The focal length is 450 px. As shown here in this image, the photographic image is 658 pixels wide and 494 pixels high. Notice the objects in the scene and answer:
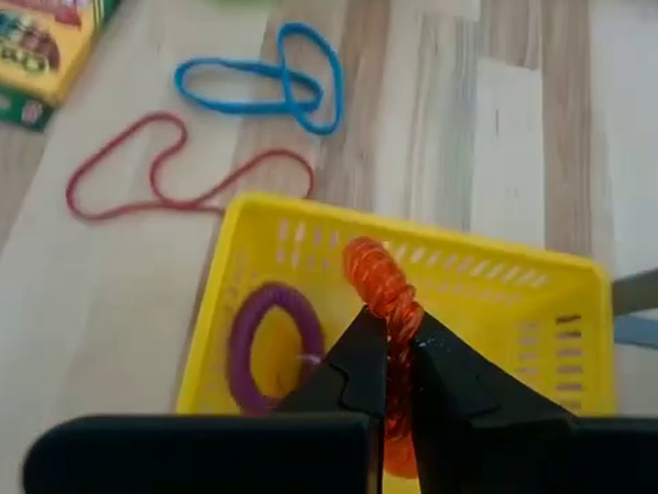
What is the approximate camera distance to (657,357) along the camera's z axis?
8.87 inches

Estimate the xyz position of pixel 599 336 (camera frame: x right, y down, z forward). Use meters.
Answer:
(0.104, 0.035, 0.165)

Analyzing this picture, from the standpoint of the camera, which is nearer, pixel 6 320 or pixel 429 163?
pixel 6 320

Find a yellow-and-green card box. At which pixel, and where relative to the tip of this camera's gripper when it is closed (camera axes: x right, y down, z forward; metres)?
(2, 50), offset (-0.176, -0.116, 0.117)

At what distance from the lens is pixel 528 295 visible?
197 mm

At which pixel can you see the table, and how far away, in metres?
[488, 124], 0.260 metres

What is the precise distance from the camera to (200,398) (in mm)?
148

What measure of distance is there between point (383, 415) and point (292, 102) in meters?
0.20

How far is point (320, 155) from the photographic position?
240mm

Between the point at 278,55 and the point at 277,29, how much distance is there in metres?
0.02

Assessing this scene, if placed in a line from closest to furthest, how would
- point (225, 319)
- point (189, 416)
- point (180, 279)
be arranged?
point (189, 416) < point (225, 319) < point (180, 279)

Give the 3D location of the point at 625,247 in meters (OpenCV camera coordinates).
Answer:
(0.170, 0.000, 0.245)

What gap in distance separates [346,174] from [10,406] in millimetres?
181

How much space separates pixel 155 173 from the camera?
22.5 centimetres

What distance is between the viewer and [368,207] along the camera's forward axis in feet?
0.77

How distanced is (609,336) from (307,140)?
0.555 feet

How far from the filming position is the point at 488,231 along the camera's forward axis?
23.8 centimetres

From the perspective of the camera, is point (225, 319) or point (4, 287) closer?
point (225, 319)

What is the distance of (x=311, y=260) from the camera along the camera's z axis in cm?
19.7
